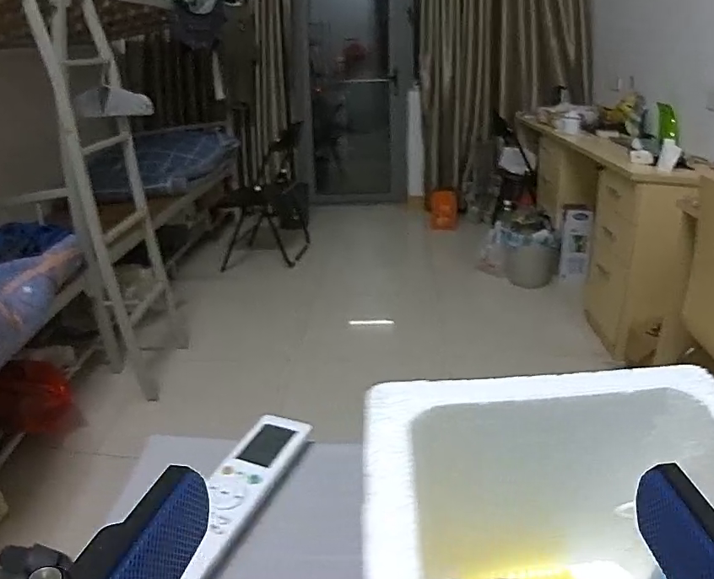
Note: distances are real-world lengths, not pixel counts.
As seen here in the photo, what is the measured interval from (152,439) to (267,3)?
351.5 centimetres

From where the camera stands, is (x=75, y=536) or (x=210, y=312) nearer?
(x=75, y=536)

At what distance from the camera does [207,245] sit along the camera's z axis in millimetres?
3208

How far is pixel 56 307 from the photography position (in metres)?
1.514

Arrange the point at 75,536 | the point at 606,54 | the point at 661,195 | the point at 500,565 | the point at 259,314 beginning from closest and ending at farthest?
the point at 500,565, the point at 75,536, the point at 661,195, the point at 259,314, the point at 606,54

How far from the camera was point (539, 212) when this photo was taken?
8.219ft

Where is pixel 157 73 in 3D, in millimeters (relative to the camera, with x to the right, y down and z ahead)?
(-1502, -1586, 3407)

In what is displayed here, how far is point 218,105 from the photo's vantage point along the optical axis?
3382 millimetres

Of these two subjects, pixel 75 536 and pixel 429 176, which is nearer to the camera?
pixel 75 536

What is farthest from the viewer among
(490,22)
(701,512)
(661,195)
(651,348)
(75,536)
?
(490,22)

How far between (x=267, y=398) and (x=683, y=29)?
8.071ft

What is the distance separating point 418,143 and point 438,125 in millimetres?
248

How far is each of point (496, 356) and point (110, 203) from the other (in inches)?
86.08

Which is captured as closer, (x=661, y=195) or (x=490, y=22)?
(x=661, y=195)

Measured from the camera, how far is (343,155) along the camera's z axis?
12.525ft

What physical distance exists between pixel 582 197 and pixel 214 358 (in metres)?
1.855

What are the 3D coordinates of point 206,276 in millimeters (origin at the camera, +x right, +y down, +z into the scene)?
(-830, -79, 2782)

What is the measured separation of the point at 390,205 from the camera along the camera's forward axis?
3.881 metres

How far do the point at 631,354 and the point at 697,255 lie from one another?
0.735 m

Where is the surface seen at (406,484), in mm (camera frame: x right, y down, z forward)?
(17, 70, 178)

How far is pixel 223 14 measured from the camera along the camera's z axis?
8.302ft

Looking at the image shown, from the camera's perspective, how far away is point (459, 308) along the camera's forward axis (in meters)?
2.284

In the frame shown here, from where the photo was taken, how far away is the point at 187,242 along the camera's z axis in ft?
9.671
